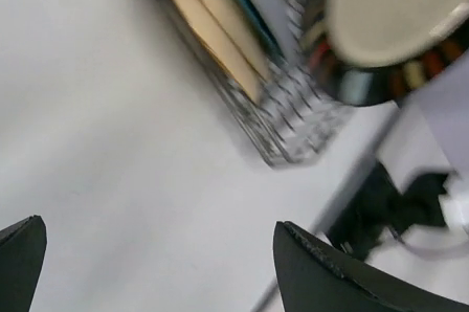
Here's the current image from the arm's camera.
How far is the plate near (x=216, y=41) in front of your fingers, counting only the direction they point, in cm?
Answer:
26.4 centimeters.
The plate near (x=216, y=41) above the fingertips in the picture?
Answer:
Yes.
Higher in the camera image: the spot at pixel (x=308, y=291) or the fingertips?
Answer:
The fingertips.
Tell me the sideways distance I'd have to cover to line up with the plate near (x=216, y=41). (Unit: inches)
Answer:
Right: 1.6 inches.
